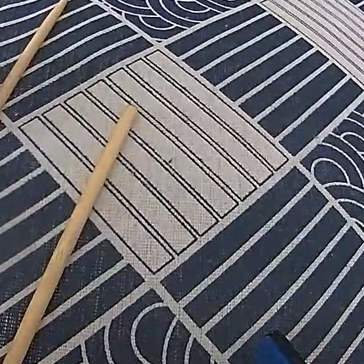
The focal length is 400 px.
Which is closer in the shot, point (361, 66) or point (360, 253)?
point (360, 253)

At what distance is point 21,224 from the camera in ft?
0.394

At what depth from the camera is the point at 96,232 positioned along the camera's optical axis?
0.124 metres

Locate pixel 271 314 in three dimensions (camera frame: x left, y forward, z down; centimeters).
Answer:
(-3.0, 12.3, 4.1)

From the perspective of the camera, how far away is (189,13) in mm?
188

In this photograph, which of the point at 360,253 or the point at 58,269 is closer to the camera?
the point at 58,269

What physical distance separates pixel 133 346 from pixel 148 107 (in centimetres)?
8.7

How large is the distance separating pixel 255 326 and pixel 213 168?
0.186 feet

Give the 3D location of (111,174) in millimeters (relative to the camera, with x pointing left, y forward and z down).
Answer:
(24, 135, -2)

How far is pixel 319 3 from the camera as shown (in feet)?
0.727

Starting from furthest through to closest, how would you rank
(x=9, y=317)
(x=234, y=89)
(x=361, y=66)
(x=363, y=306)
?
(x=361, y=66) → (x=234, y=89) → (x=363, y=306) → (x=9, y=317)

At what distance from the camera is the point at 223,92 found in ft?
0.539

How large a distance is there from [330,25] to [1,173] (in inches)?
7.57

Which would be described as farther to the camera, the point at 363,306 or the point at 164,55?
the point at 164,55

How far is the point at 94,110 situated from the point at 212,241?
6.5 centimetres

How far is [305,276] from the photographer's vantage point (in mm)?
132

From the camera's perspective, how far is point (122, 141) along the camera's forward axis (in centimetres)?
14.1

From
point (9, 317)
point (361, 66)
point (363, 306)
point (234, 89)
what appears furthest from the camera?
point (361, 66)

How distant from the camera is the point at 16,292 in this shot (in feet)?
0.359

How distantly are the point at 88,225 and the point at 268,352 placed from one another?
6.8 cm

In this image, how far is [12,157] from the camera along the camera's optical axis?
0.131m

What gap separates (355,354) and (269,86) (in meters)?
0.112

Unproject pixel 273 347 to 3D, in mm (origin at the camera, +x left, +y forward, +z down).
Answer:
(-27, 103, 44)
